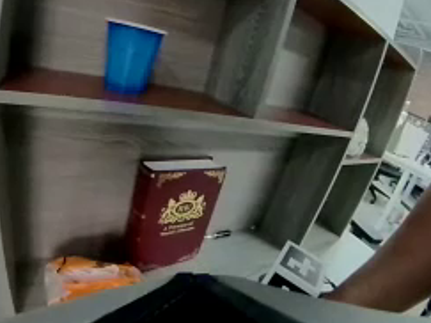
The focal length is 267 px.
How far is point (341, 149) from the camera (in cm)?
54.3
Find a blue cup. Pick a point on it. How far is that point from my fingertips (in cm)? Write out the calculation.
Where the fingertips would meet: pixel (206, 266), depth ≈ 11.0 cm
Blue cup: pixel (135, 54), depth ≈ 27.8 cm
Ahead = object depth − fingertip depth = 27.8 − 11.0 = 16.8 cm
Right of the fingertips ≈ -6.5 cm
Down from the fingertips ≈ -15.0 cm
Distance = √(ahead² + right² + down²) = √(16.8² + (-6.5)² + (-15.0)²) = 23.4 cm
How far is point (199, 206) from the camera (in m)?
0.495
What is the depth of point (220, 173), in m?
0.490
